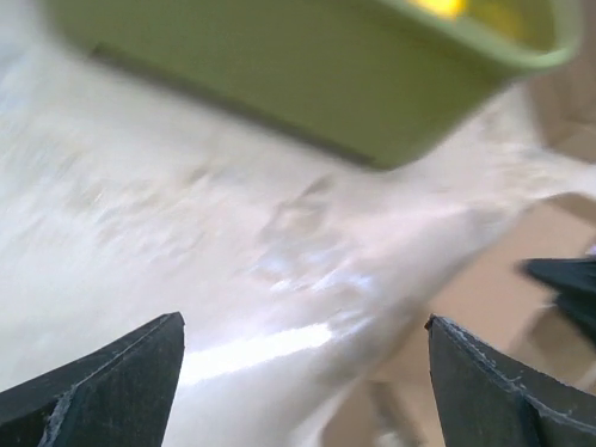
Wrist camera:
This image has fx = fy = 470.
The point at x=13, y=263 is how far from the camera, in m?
0.270 m
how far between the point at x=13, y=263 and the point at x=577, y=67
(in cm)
59.0 cm
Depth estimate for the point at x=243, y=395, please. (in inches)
11.2 in
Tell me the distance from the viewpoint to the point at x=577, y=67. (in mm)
530 mm
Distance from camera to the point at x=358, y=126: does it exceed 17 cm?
yes
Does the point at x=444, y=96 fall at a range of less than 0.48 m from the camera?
yes
